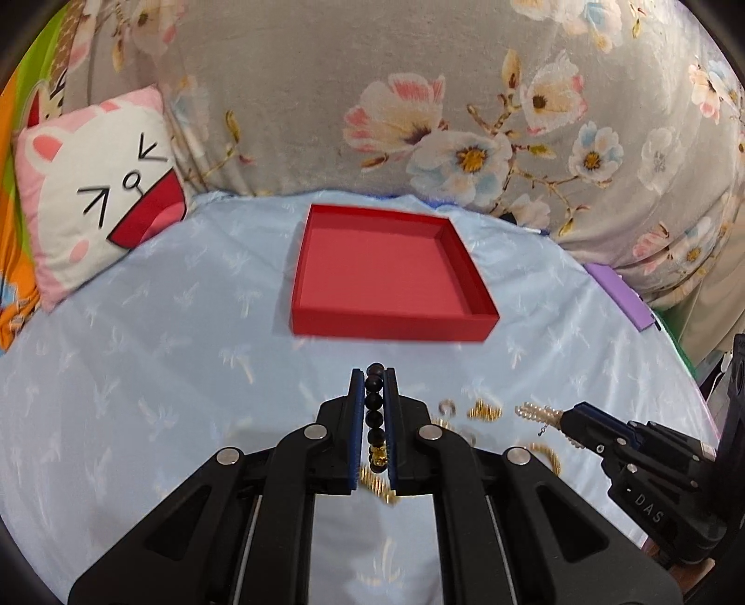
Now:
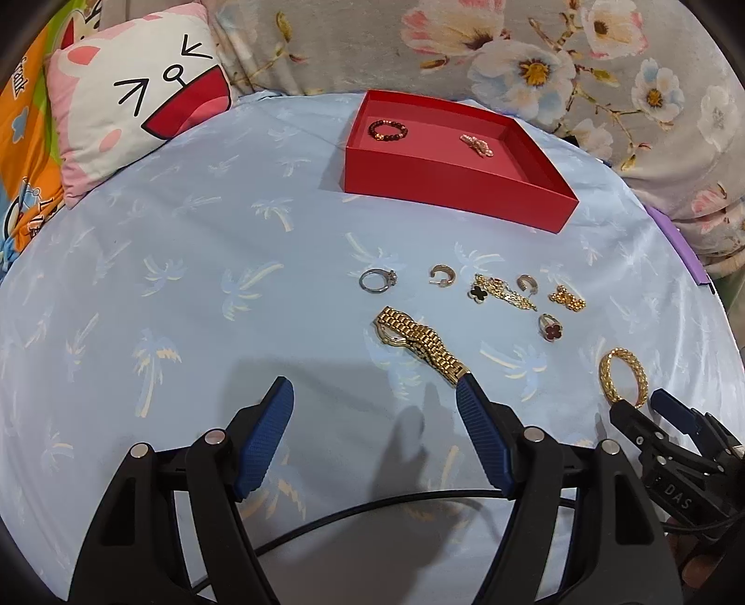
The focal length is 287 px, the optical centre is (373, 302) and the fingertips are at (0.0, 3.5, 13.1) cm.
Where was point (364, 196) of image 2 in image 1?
[311, 339]
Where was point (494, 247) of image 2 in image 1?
[421, 377]
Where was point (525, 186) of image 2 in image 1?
[451, 319]
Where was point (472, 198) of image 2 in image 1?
[404, 332]
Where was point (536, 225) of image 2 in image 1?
[462, 340]
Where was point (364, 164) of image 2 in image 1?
[309, 316]
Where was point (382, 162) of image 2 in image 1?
[322, 316]
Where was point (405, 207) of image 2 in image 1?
[346, 348]
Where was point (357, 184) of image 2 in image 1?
[304, 329]
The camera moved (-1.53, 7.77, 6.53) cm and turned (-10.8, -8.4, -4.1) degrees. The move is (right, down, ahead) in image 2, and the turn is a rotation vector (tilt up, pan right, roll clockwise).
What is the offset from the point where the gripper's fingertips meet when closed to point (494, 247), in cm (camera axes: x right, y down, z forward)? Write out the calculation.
In image 1: (421, 377)
Lens distortion: too large to triangulate
Estimated depth ≈ 23.3 cm
Right of the camera ≈ 10.7 cm
Down from the camera ≈ -4.8 cm
From the fingertips = (right, down, depth) − fingertips = (10.7, -4.8, 23.3) − (0.0, 3.5, 13.1) = (10.7, -8.3, 10.2) cm
Between the fingers? no
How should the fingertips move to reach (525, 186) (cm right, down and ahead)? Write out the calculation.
In image 1: (451, 319)
Lens distortion: too large to triangulate
Estimated depth ≈ 22.6 cm
Right of the camera ≈ 14.4 cm
Down from the camera ≈ -10.9 cm
From the fingertips = (right, down, depth) − fingertips = (14.4, -10.9, 22.6) − (0.0, 3.5, 13.1) = (14.4, -14.4, 9.5) cm
Between the fingers? no
